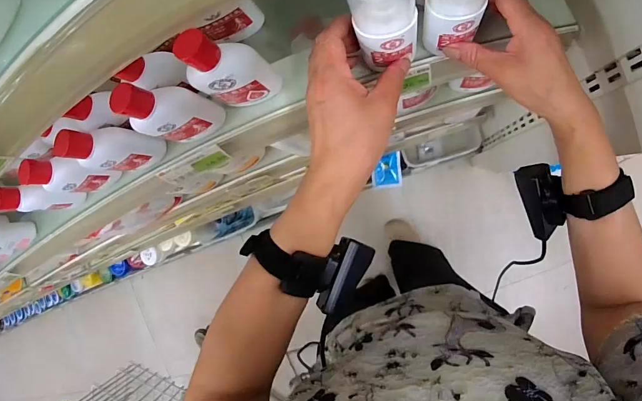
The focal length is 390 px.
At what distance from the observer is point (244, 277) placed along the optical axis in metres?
0.297

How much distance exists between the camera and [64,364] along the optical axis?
5.365ft

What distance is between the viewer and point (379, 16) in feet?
0.783

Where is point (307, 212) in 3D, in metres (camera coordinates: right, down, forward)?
(-0.010, 0.009, 0.286)

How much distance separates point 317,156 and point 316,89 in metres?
0.051

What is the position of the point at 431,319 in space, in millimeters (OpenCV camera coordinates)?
(94, 101, 308)

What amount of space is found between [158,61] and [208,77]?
0.058 metres

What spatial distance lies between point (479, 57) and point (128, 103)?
0.268m

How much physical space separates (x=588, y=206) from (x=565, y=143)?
2.33 inches

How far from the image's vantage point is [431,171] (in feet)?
3.981

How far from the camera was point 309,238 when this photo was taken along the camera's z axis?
0.288m

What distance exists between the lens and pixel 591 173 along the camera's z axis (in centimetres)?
25.3

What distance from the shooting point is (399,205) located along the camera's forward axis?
1.264 m

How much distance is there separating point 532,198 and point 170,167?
36.4 centimetres

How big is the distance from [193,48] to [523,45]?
23.5 cm

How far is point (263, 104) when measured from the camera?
1.182 feet

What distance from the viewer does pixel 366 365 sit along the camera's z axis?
0.856 ft

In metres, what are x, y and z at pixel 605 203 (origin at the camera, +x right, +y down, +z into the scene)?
(0.237, -0.003, 0.259)
